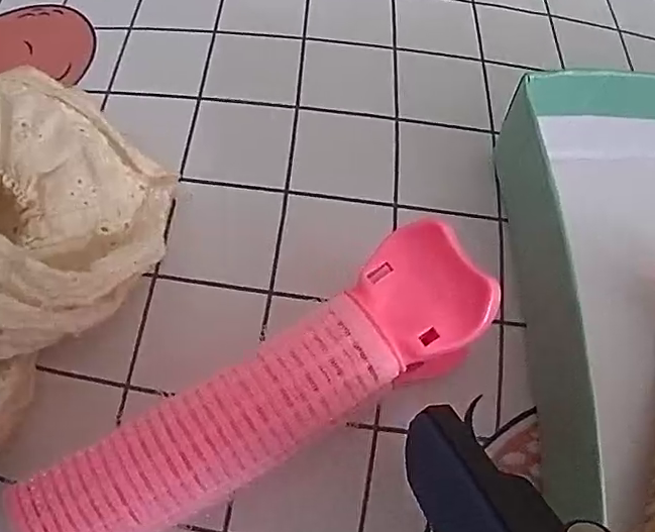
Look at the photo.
**Along the viewing direction, how far away is the teal box at pixel <533, 252>? A rough figure will do. Use a full sentence.**
The estimated depth of the teal box at pixel <533, 252> from the camera is 0.15 metres.

**closer one? pixel <462, 187> / the pink hair roller clip at pixel <248, 405>
Use a full sentence.**
Between pixel <462, 187> and the pink hair roller clip at pixel <248, 405>, the one closer to the camera is the pink hair roller clip at pixel <248, 405>.

**Pixel <107, 182> is how far from the camera? A rough figure will do. Use a full sentence.**
The z-distance from the camera to pixel <107, 182> is 0.14 metres.

**What is the distance between the camera and pixel <458, 38>? A rough figure will do. Use a full sentence.**
The estimated depth of pixel <458, 38> from the camera is 0.20 metres.

**Estimate the distance between the camera and pixel <234, 313>. A rough figure will do. Use a full sentence.**
The estimated depth of pixel <234, 313> from the camera is 0.15 metres.

